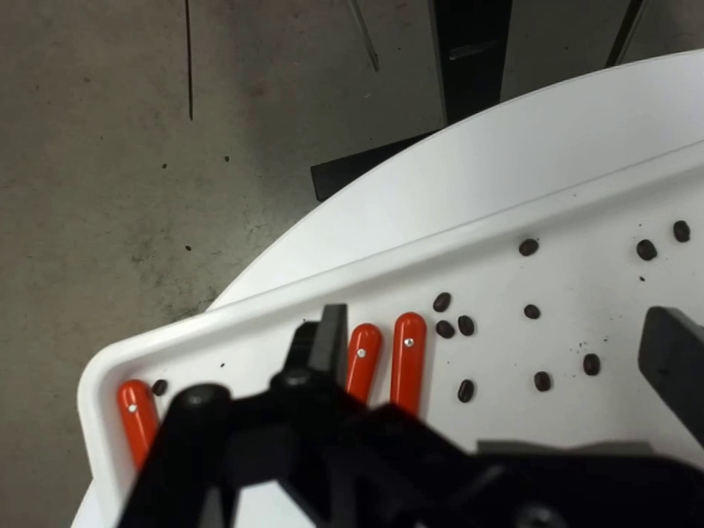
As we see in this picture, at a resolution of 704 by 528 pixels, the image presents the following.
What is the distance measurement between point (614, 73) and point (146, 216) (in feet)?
3.462

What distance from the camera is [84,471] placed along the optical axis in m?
1.160

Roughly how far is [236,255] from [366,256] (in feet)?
2.815

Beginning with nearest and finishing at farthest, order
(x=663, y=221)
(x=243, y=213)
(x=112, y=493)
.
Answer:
(x=663, y=221)
(x=112, y=493)
(x=243, y=213)

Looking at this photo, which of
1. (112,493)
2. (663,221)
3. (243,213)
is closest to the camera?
(663,221)

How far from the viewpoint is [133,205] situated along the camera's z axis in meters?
1.182

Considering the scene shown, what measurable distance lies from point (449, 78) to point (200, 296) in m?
0.704

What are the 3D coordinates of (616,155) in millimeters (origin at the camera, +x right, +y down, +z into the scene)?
(150, -61, 295)

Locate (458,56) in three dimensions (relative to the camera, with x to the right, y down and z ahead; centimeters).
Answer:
(12.4, -24.0, 61.6)

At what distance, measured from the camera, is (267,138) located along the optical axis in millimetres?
1131

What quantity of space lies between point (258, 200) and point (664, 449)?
0.964 m

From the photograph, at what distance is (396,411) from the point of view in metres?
0.099

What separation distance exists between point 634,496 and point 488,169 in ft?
0.804

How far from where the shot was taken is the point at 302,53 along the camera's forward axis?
1125 mm

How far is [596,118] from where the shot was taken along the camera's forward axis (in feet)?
0.980

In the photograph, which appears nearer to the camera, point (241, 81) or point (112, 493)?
point (112, 493)

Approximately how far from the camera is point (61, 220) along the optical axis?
1.209 metres

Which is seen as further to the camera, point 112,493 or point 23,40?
point 23,40

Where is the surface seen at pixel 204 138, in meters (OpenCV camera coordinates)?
(-0.307, -0.263, 1.156)

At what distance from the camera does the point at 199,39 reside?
1164 mm

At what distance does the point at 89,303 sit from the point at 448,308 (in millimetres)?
1083

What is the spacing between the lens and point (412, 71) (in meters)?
1.079

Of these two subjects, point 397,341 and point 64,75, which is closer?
point 397,341
